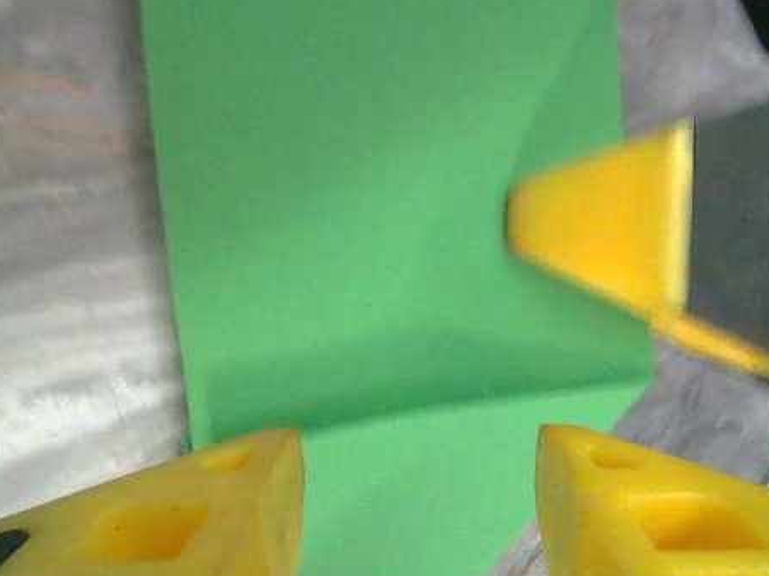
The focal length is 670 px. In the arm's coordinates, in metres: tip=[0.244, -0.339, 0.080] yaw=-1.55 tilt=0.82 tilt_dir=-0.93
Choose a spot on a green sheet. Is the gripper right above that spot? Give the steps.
Green sheet: at (358, 84)
Where the gripper would land: (244, 388)
Offset right in the picture ≈ 0.021 m
Offset up in the picture ≈ 0.061 m
Picture right, in the arm's axes = (cos(yaw), sin(yaw)) = (cos(-1.55), sin(-1.55)) = (0.021, -1.000)
Picture up, in the arm's axes = (-sin(yaw), cos(yaw)) = (1.000, 0.021)
Move = offset right × picture right + offset up × picture up = 0.021 × (0.021, -1.000) + 0.061 × (1.000, 0.021) = (0.061, -0.020) m
New position = tip + move = (0.244, -0.339) + (0.061, -0.020) = (0.305, -0.359) m
Length of the move = √(0.061² + (-0.020)²) = 0.064 m
Lined up (within 0.02 m)? 0.064 ≥ 0.02, so no
